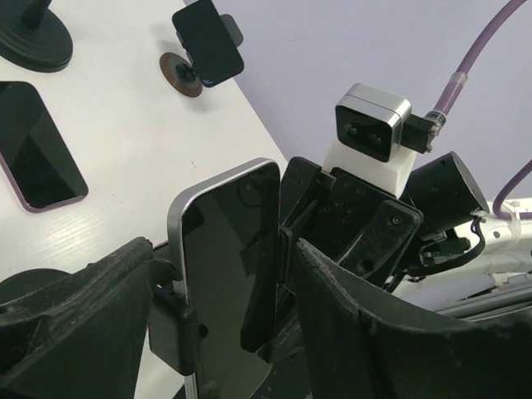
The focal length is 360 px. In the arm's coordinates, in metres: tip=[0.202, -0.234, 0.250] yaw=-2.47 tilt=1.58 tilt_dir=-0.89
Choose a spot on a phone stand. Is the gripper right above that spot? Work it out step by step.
Phone stand: at (22, 31)
Where the gripper would land: (207, 252)
Offset right in the image ≈ -0.132 m
Offset up in the image ≈ 0.336 m
Image right, in the arm's axes = (cos(yaw), sin(yaw)) = (cos(-2.47), sin(-2.47)) = (-0.783, -0.622)
Image up, in the arm's axes = (-sin(yaw), cos(yaw)) = (0.622, -0.783)
Move = offset right · image right + offset up · image up = -0.132 · (-0.783, -0.622) + 0.336 · (0.622, -0.783) = (0.312, -0.181) m
Target = tip + move = (0.202, -0.234) + (0.312, -0.181) = (0.514, -0.415) m
Distance to move = √(0.312² + (-0.181)²) = 0.361 m
Lined up (within 0.02 m)? 0.361 ≥ 0.02, so no
